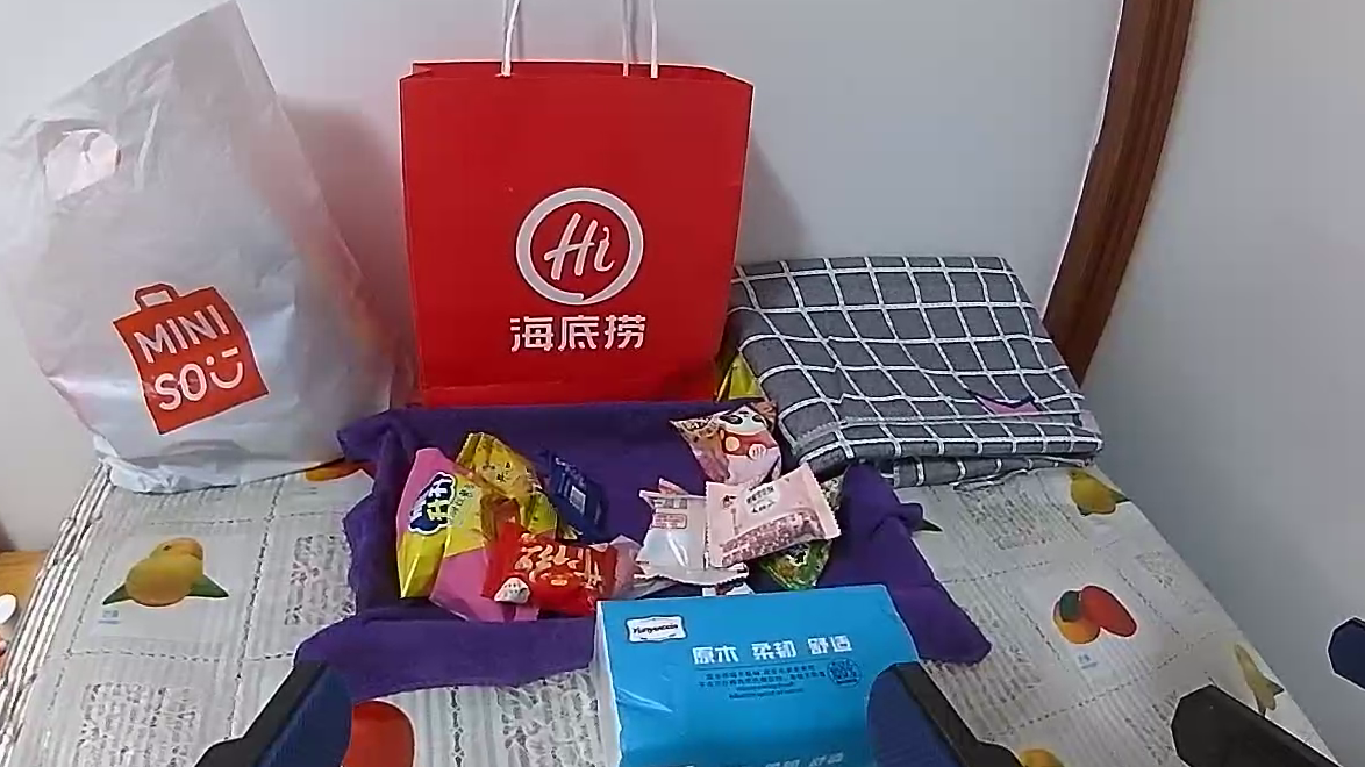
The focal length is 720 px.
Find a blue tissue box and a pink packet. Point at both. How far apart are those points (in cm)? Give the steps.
Blue tissue box: at (728, 697), depth ~ 29.6 cm
Pink packet: at (760, 520), depth ~ 39.7 cm
Gap across the image ~ 7.8 cm
Depth gap = 39.7 - 29.6 = 10.1 cm
Straight-line distance = sqrt(gap across the image**2 + depth gap**2) = sqrt(7.8**2 + 10.1**2) = 12.8 cm
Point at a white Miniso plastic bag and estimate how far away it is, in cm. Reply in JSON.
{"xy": [179, 273], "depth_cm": 36.1}
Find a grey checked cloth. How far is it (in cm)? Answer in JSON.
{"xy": [922, 367], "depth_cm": 56.6}
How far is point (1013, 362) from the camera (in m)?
0.60
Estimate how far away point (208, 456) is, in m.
0.45
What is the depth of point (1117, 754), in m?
0.32
